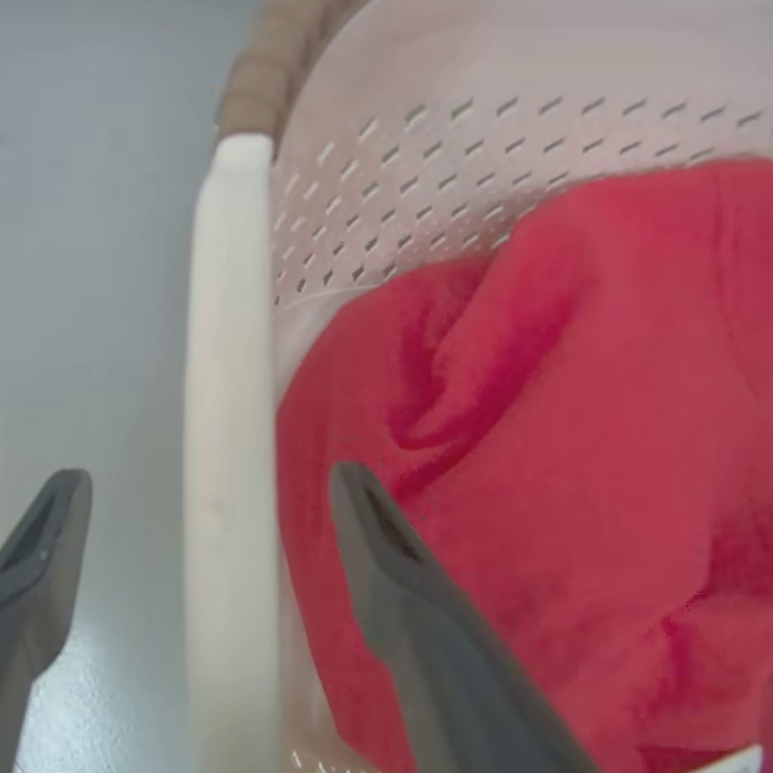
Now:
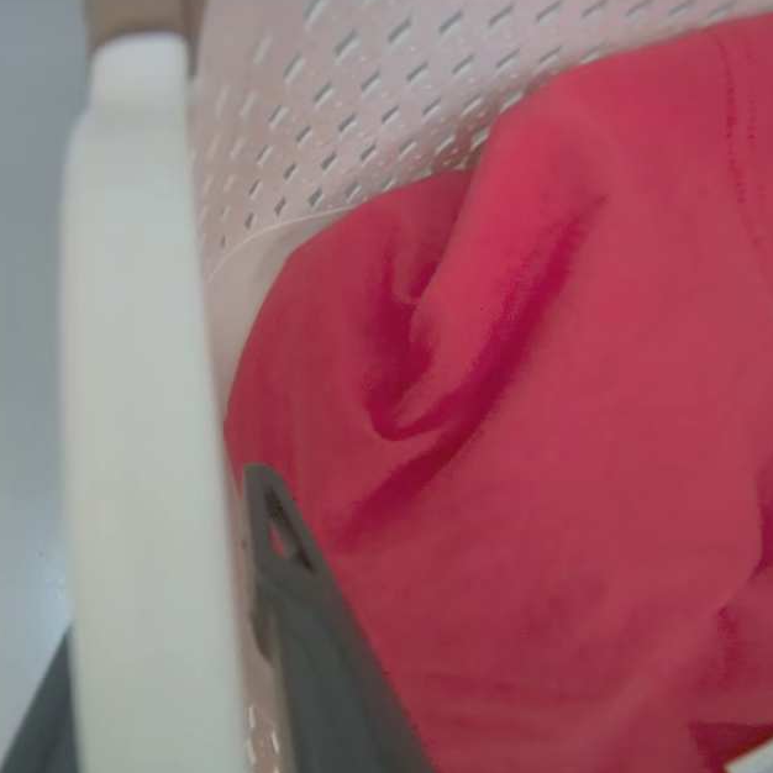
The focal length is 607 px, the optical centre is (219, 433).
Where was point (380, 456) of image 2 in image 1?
moved
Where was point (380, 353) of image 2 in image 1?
moved
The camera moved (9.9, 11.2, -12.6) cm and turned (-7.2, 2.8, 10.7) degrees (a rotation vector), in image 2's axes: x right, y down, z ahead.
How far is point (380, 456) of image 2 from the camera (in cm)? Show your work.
In image 1: it moved, so can't triangulate
Depth by eye ≈ 15.5 cm
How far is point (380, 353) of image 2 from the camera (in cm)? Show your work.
In image 1: it moved, so can't triangulate
Depth by eye ≈ 16.0 cm
